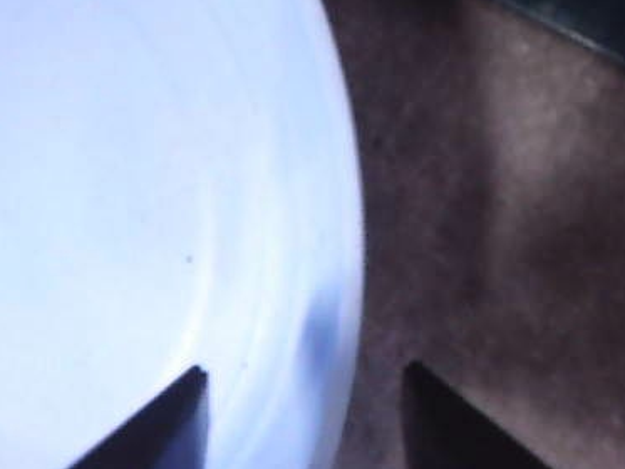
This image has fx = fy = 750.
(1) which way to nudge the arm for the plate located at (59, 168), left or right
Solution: left
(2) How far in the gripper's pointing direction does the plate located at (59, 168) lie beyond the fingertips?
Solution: 45 millimeters
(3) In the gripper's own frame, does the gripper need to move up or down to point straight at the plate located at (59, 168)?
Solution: up
